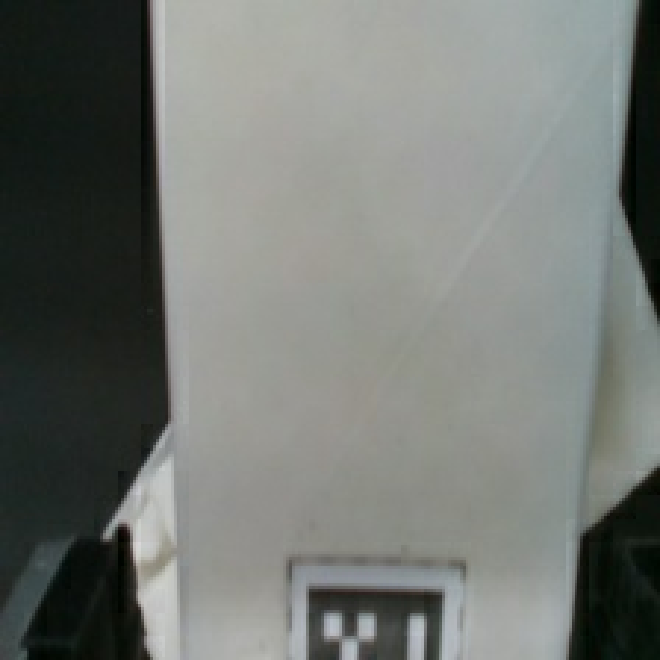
camera-to-surface at <63, 469> minus camera-to-surface at <481, 51>? Reply in plain English.
Roughly 7 in.
What's the distance from my viewpoint to the cabinet near <384, 296>? Reply in plain English.
2 in.
From the surface at <257, 337>, how far is the surface at <469, 549>? Reply in plain English.
The distance is about 1 in.
